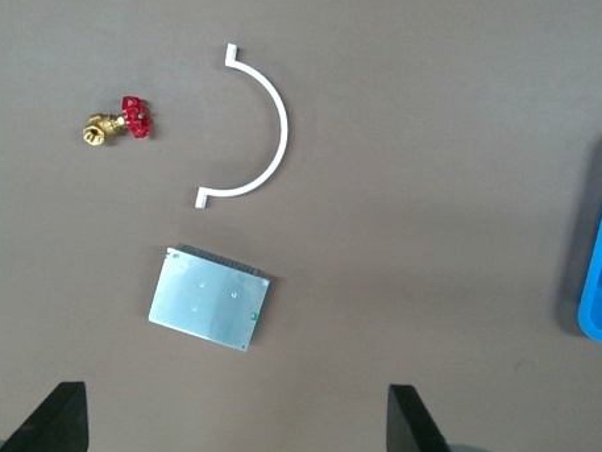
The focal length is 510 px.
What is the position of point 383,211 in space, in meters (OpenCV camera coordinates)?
(0.102, -0.018, 0.645)

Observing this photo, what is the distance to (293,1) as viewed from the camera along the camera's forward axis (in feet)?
1.962

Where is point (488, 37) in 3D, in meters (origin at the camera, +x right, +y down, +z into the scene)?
(0.220, -0.222, 0.610)

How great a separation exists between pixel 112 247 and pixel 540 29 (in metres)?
0.586

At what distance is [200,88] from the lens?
614mm

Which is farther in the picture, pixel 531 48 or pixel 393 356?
pixel 393 356

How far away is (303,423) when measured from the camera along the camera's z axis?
2.281 ft

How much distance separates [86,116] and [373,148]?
14.10 inches

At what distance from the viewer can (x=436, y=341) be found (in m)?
0.677

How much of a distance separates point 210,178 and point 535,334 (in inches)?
18.22

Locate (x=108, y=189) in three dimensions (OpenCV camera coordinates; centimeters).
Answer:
(-24.5, -4.7, 63.4)

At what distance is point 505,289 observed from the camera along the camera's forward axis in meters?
0.666

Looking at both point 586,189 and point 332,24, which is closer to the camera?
point 332,24

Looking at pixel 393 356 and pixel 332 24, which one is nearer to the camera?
pixel 332 24

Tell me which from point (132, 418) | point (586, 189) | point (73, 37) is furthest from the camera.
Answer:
point (132, 418)

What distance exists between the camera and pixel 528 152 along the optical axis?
0.636 meters

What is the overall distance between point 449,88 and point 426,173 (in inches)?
4.09

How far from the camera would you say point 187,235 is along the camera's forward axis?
64.7cm

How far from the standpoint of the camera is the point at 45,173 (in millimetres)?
629

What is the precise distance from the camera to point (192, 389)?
0.684 meters

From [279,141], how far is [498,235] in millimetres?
297

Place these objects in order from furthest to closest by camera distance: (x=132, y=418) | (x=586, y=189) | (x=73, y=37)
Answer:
1. (x=132, y=418)
2. (x=586, y=189)
3. (x=73, y=37)

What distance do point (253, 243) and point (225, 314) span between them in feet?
0.313
